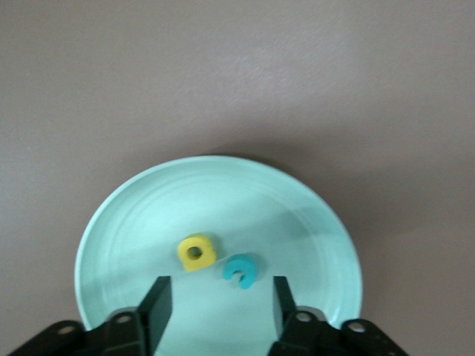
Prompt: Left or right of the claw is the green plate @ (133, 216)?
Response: Left

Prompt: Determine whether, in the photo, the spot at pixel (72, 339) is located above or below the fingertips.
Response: Below

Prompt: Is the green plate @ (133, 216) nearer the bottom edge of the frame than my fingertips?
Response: No

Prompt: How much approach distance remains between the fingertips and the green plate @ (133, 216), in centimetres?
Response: 3.5 cm

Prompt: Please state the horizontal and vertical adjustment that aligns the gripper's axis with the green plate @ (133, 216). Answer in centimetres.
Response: Left by 6.2 cm, then up by 3.5 cm

